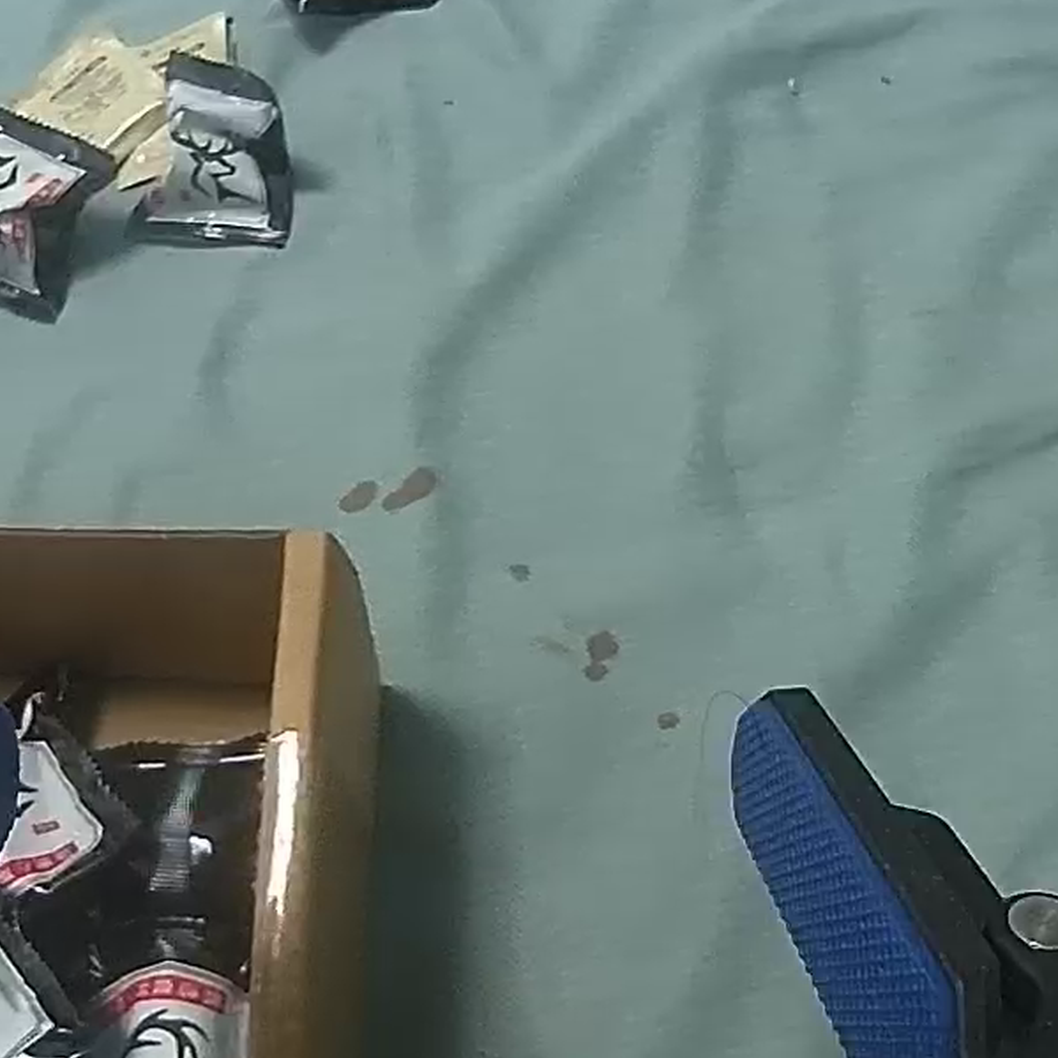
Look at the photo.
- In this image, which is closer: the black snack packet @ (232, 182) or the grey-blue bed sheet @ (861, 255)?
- The grey-blue bed sheet is closest.
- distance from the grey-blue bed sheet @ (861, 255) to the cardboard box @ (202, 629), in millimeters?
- Approximately 208 millimeters.
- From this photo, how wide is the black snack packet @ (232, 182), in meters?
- roughly 0.040 meters
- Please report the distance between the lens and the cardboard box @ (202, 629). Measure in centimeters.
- Roughly 22.7 centimeters from the viewpoint.
